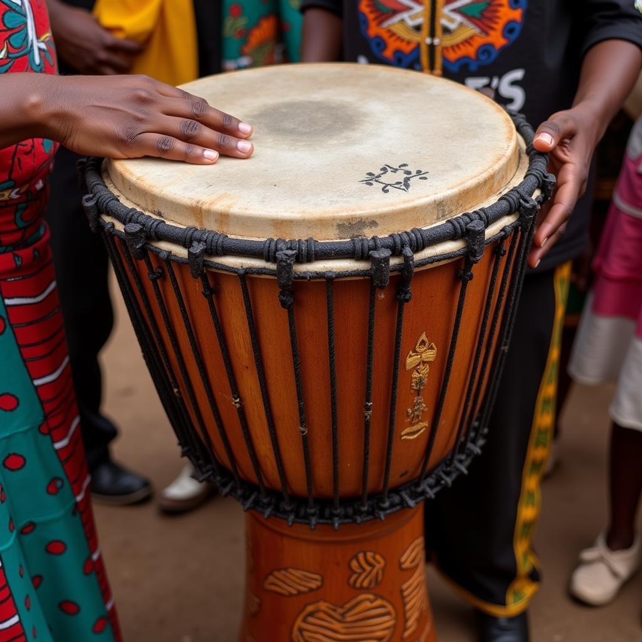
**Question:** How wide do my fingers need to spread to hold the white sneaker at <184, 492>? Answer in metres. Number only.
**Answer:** 0.09

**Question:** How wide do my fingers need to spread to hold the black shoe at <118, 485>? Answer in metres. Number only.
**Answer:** 0.10

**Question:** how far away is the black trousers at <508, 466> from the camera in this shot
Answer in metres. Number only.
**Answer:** 2.65

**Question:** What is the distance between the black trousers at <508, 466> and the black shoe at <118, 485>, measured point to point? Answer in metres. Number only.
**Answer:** 1.14

